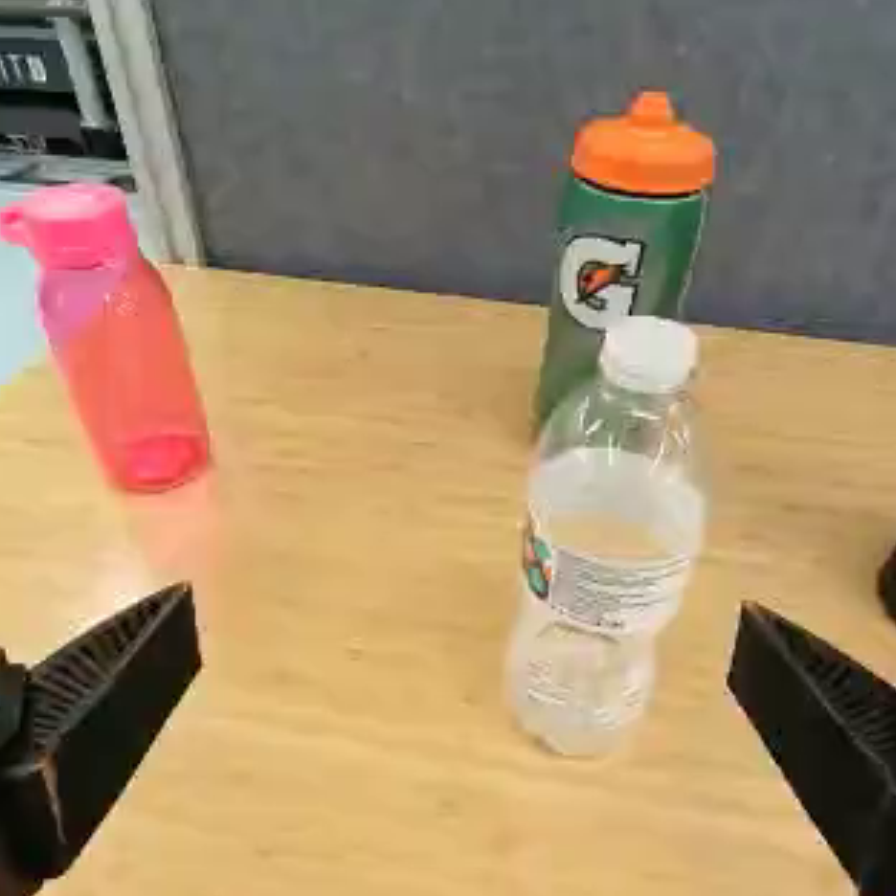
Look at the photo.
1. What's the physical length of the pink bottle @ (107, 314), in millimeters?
178
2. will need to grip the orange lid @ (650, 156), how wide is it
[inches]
2.6
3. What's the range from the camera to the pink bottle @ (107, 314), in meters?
0.354
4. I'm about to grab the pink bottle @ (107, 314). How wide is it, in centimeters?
6.4
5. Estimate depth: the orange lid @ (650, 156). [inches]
12.6
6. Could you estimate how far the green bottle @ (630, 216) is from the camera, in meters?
0.332
